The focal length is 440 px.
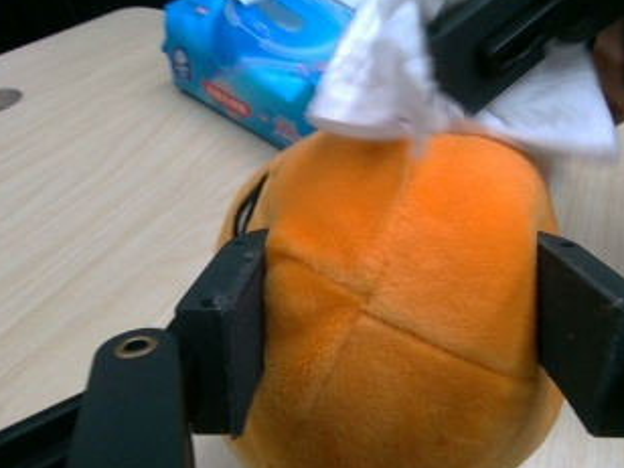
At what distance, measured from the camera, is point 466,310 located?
93 mm

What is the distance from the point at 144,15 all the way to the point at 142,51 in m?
0.120

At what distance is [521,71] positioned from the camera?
0.102 meters

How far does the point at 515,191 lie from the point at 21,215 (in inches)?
11.45

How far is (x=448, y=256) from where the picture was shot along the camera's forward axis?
9.4 cm

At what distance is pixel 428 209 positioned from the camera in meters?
0.095

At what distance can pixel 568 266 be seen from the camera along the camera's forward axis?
7.6cm

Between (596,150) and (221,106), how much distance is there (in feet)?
0.949

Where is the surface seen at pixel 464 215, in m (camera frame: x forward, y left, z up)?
(0.095, -0.034, 0.004)

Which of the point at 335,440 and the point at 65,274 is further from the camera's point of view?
the point at 65,274

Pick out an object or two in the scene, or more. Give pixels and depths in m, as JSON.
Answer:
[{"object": "orange plush ball", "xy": [406, 315], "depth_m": 0.092}, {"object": "white wipe", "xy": [406, 73], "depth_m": 0.090}]

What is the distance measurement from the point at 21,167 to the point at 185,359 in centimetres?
31.8

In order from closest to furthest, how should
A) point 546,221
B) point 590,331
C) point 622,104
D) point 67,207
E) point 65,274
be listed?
point 590,331 → point 546,221 → point 622,104 → point 65,274 → point 67,207

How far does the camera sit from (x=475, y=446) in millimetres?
77

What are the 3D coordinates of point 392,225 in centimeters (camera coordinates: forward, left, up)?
(9.6, -1.8, 0.2)

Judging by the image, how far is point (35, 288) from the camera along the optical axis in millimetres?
241

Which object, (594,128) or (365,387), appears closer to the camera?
(365,387)

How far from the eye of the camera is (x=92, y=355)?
8.23 inches
